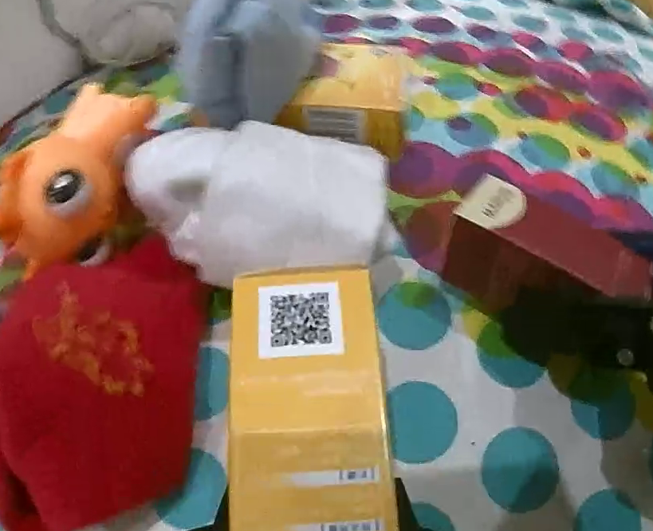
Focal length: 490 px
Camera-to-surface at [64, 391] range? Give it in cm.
10.1 centimetres.

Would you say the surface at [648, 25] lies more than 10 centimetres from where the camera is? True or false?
True.

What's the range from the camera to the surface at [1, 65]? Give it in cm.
23.8 centimetres.

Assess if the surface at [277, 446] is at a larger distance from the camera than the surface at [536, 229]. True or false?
False.

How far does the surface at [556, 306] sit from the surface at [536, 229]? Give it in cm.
2.5 centimetres.

